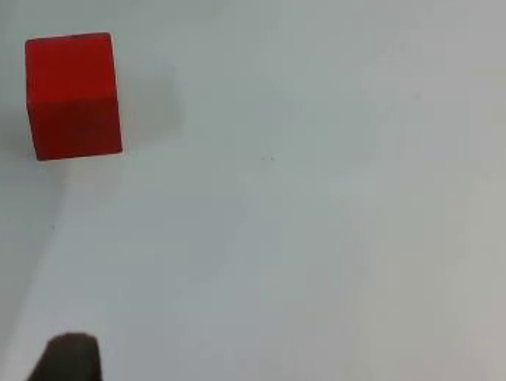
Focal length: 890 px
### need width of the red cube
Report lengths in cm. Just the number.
4.6

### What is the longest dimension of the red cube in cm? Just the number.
6.5

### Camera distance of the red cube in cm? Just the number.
47.5

